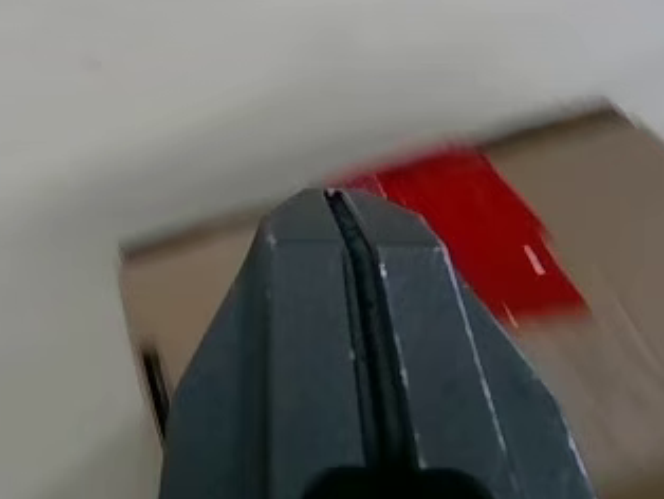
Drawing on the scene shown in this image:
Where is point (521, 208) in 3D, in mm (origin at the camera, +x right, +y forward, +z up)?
(46, 206, 10)

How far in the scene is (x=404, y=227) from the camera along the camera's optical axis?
0.080 metres

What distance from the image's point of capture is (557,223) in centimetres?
20.3

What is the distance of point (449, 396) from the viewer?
64mm

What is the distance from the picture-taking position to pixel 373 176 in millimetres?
220

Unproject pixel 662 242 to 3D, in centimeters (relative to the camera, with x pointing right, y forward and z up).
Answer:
(7.6, 19.7, 0.2)

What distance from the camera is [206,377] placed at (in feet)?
0.218

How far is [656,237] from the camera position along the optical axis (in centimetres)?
19.8

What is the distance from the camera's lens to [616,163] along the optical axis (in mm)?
216

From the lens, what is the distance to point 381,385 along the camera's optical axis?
0.065 meters

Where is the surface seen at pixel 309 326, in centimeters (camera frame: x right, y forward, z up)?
(-0.2, 6.7, -0.6)

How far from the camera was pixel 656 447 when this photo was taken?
162mm
